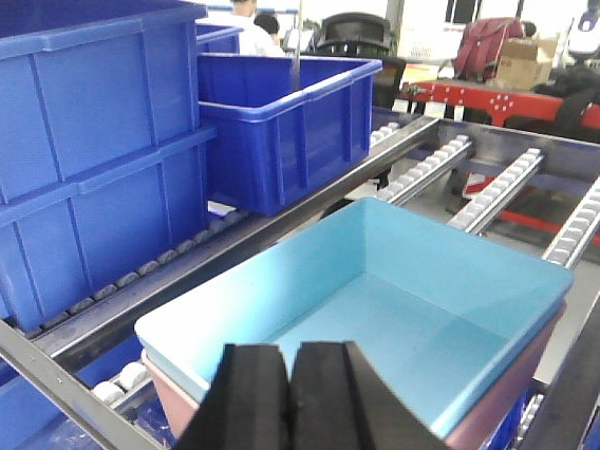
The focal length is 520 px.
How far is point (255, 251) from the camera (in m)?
0.807
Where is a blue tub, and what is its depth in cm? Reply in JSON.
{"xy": [398, 285], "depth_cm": 65.4}
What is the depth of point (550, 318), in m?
0.468
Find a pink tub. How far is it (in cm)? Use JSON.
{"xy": [173, 392], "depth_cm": 44.8}
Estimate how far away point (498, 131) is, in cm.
111.7
